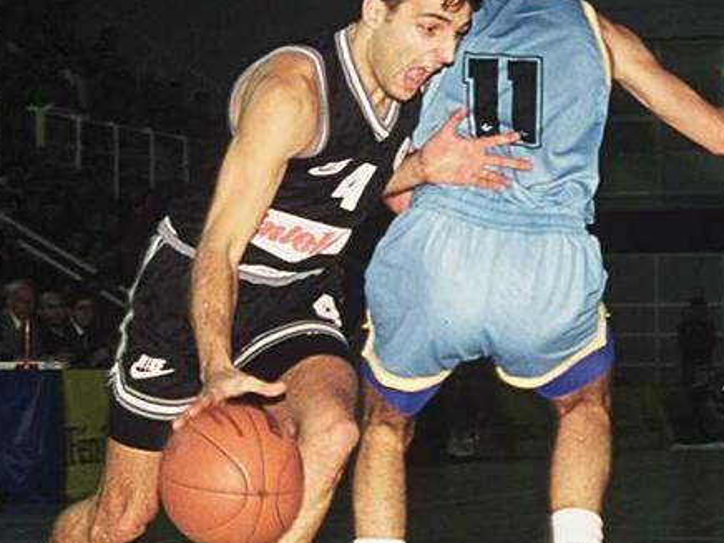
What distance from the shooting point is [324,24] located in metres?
33.5

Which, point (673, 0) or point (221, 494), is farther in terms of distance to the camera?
point (673, 0)

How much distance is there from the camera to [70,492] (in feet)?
50.3

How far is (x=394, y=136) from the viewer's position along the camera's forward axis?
512 centimetres

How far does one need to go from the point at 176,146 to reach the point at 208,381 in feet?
89.3

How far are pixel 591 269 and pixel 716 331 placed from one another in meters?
25.4

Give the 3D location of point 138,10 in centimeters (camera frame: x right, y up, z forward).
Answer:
(-330, 388, 3469)

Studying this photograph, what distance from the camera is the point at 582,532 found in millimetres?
5457

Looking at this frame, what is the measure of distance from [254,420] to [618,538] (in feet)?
20.8

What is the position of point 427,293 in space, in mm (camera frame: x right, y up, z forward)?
(152, -50, 5350)

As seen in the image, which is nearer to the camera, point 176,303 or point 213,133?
point 176,303

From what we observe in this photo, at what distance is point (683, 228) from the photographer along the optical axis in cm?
3167

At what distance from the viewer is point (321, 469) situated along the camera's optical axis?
502 centimetres

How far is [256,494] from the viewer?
474 cm

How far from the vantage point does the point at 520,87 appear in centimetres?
538

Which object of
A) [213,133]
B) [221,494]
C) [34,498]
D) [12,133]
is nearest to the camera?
[221,494]

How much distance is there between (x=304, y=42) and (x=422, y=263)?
1.93 feet

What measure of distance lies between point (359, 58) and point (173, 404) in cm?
88

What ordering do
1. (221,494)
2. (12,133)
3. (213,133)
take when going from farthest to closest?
(213,133) > (12,133) > (221,494)

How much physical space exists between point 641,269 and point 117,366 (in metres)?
27.1

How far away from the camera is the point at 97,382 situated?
623 inches

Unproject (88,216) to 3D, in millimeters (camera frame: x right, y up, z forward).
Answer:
(-2959, 602, 25555)
